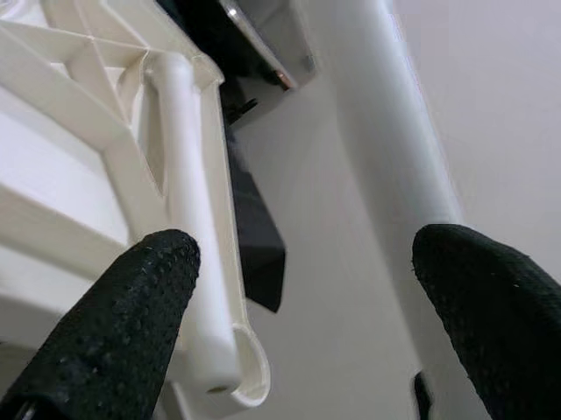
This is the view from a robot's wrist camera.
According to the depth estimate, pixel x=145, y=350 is 0.068 meters from the camera.
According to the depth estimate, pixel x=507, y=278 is 0.069 meters from the camera.
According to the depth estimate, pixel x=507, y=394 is 0.065 meters from the camera.
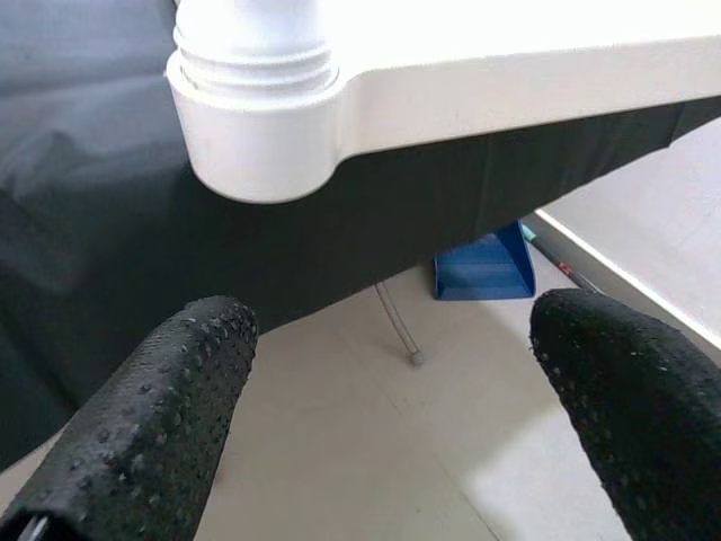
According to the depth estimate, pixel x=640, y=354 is 0.070 meters from the camera.
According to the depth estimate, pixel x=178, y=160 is 0.203 meters from the camera.
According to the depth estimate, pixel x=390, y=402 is 0.894 meters from the camera.
